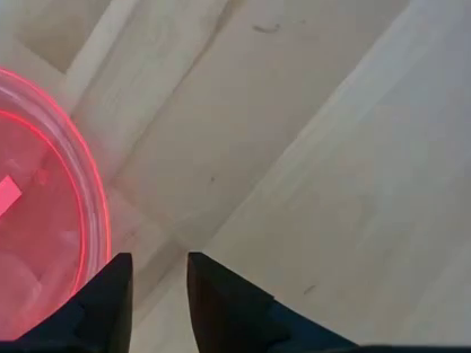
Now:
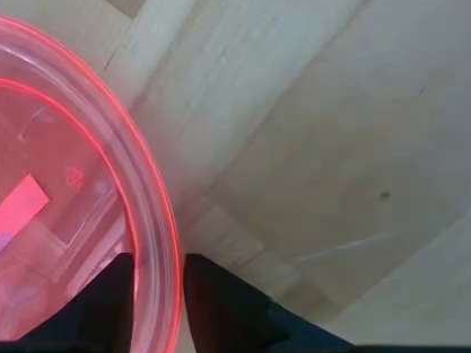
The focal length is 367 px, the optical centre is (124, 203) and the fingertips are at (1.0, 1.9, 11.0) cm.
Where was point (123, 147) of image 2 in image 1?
[73, 151]
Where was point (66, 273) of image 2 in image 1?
[31, 250]
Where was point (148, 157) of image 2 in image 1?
[89, 157]
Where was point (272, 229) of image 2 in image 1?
[151, 206]
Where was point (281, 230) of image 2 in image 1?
[156, 206]
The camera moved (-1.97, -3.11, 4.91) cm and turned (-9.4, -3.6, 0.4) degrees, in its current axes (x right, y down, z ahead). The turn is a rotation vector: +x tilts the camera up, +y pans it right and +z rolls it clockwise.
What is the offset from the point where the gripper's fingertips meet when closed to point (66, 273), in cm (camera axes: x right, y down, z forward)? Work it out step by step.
Match in image 1: (31, 250)
Lens distortion: small
With the camera's turn undone = (31, 250) rotated by (9.4, 3.6, -0.4) degrees = (56, 190)
Parallax in y = 190 - 273 = -83 px
Pixels from centre = 190 - 203 = -13 px
Depth = (focal length · move down - pixels from centre · move ahead) / parallax = (367 · (-3.11) - (-13) · 4.91) / (-83) = (-1141.37 - (-63.83)) / (-83) = -1077.54 / (-83) = 13.0 cm
Right of the camera = (x - centre x) · depth / focal length = (66 - 124) · 13.0 / 367 = -2.1 cm
Down from the camera = (y - centre y) · depth / focal length = (273 - 203) · 13.0 / 367 = 2.5 cm
Offset = (right, down, depth) - fingertips = (-2.1, 2.5, 13.0) - (1.0, 1.9, 11.0) = (-3.1, 0.6, 2.0) cm
Between the fingers? no
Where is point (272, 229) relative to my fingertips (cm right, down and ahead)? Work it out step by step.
Match in image 1: (151, 206)
Lens distortion: small
With the camera's turn undone = (151, 206) rotated by (9.4, 3.6, -0.4) degrees = (175, 145)
Parallax in x = 175 - 272 = -97 px
Pixels from centre = 175 - 124 = 51 px
Depth = (focal length · move right - pixels from centre · move ahead) / parallax = (367 · (-1.97) - 51 · 4.91) / (-97) = (-722.99 - 250.41) / (-97) = -973.4 / (-97) = 10.0 cm
Right of the camera = (x - centre x) · depth / focal length = (272 - 124) · 10.0 / 367 = 4.0 cm
Down from the camera = (y - centre y) · depth / focal length = (229 - 203) · 10.0 / 367 = 0.7 cm
Offset = (right, down, depth) - fingertips = (4.0, 0.7, 10.0) - (1.0, 1.9, 11.0) = (3.0, -1.2, -1.0) cm
Between the fingers? maybe
